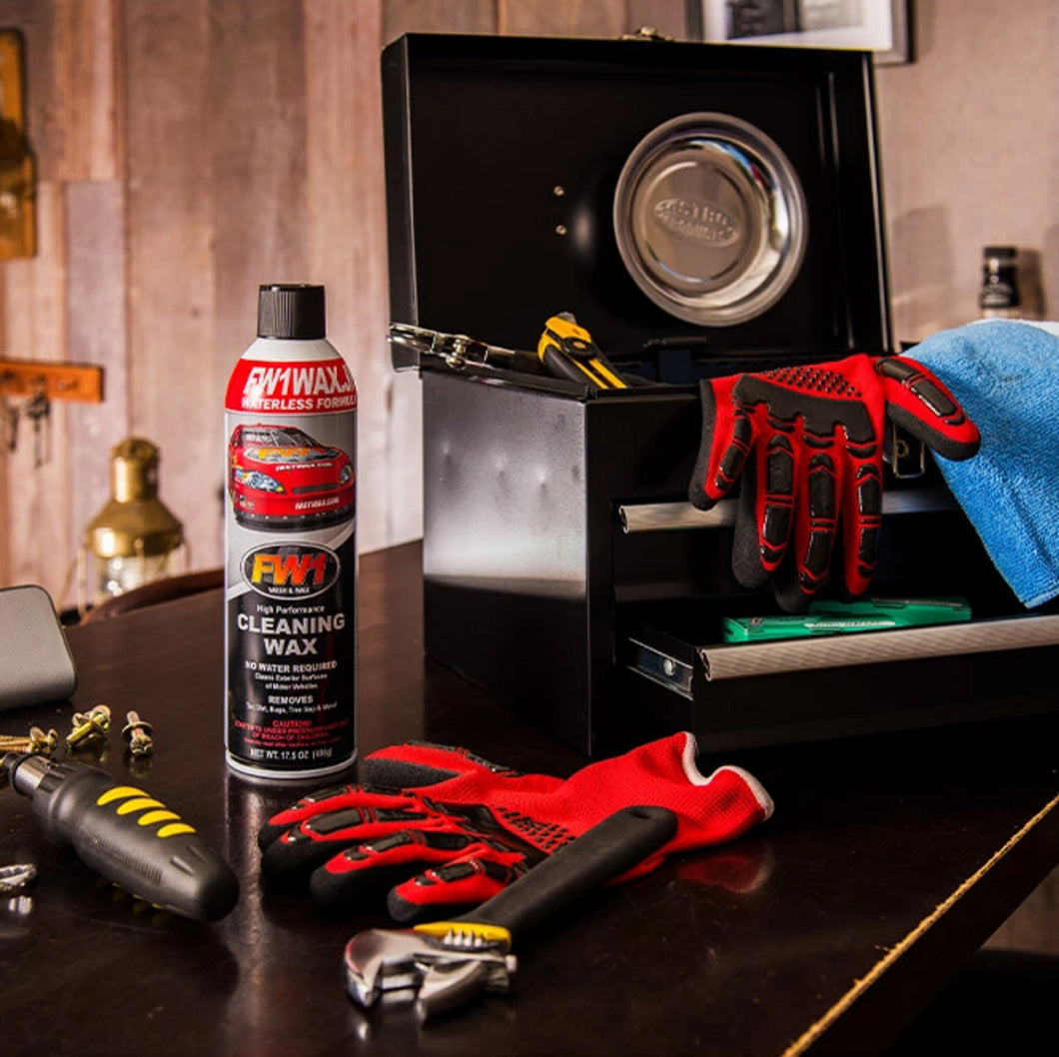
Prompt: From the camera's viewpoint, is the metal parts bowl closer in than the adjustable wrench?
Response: no

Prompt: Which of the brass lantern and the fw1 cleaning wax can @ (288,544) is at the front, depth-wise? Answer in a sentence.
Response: The closer one is the fw1 cleaning wax can.

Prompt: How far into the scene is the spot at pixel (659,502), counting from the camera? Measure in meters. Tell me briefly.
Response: 1.222 m from the camera.

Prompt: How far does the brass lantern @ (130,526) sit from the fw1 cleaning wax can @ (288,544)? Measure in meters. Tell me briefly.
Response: Around 1.248 m, point to point.

